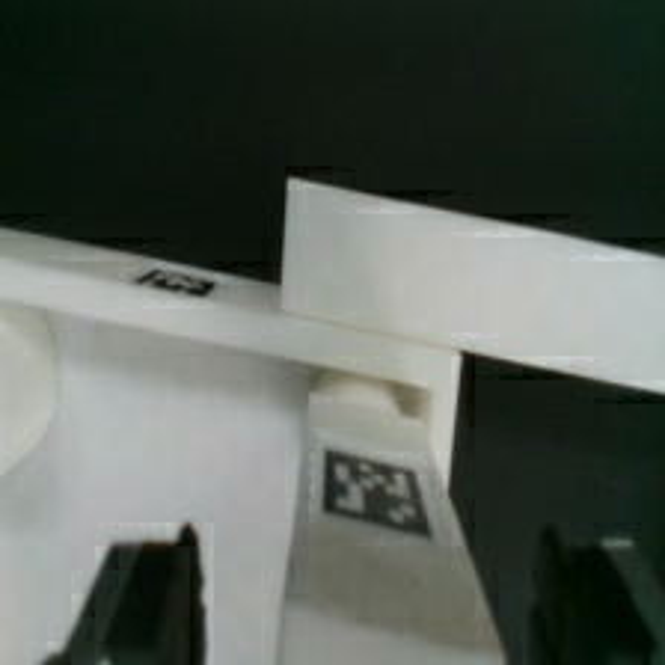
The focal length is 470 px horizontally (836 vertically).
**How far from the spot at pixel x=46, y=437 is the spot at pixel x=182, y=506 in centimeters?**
Around 4.6 centimetres.

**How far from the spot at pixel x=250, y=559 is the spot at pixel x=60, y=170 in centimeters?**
Around 9.5 centimetres.

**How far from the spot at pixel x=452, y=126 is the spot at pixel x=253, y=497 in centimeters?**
Around 9.5 centimetres.

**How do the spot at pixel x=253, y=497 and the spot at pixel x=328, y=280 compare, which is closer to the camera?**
The spot at pixel x=328, y=280.

